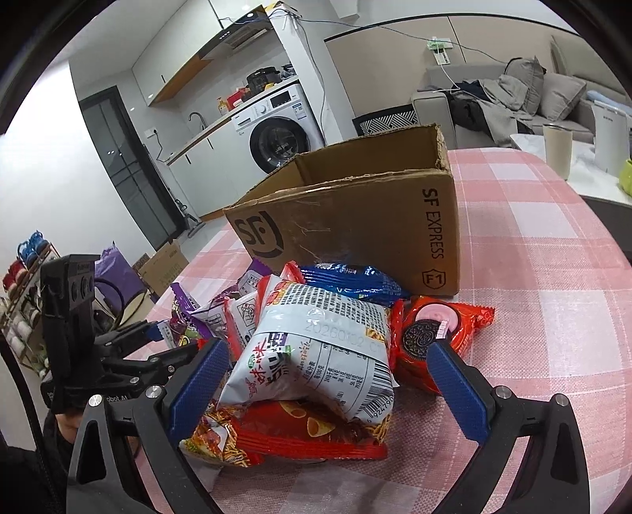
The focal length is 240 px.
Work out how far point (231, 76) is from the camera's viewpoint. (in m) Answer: 1.687 meters
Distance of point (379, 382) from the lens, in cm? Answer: 9.7 centimeters
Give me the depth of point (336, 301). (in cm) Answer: 11.1 centimeters
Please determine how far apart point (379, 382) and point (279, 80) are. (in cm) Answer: 219.8 centimeters
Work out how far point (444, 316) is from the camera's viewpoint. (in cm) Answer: 14.7 centimeters
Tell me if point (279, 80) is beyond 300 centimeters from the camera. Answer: no
